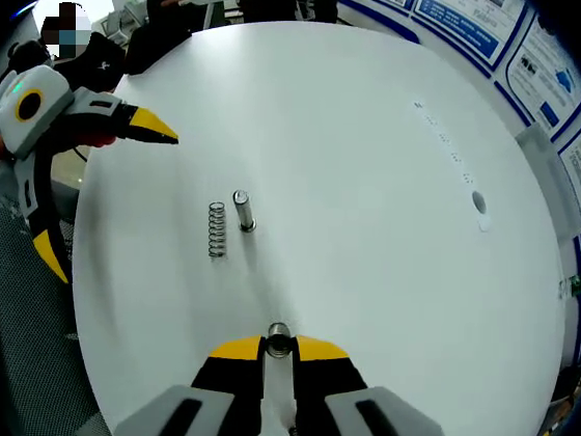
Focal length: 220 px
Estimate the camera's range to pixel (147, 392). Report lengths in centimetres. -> Around 12.8 centimetres.
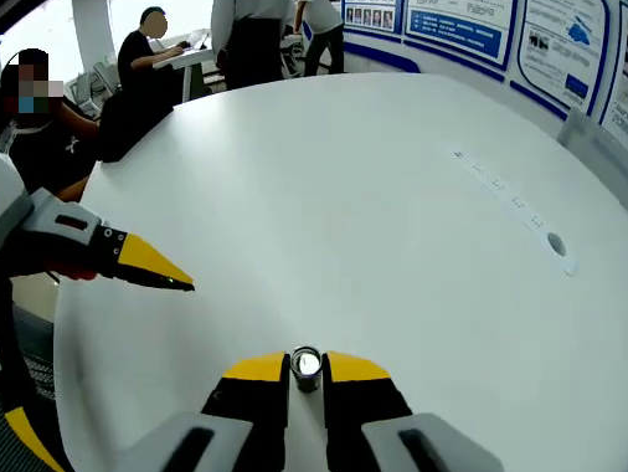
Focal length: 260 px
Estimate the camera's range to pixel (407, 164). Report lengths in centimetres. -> Around 33.9 centimetres.
